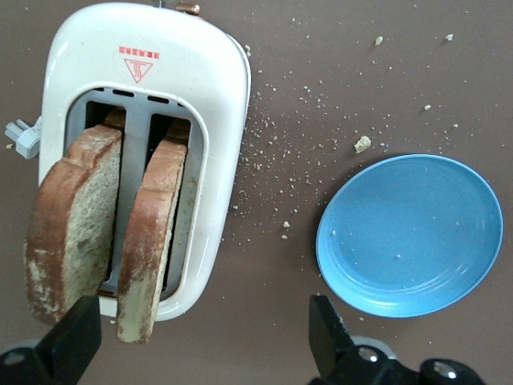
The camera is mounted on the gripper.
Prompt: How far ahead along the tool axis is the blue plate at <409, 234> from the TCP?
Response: I'd say 9.3 inches.

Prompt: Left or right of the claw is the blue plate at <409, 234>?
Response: The answer is right.

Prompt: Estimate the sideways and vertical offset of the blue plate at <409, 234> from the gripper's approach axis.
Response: Move the gripper 8.5 inches to the right and 1.3 inches down.

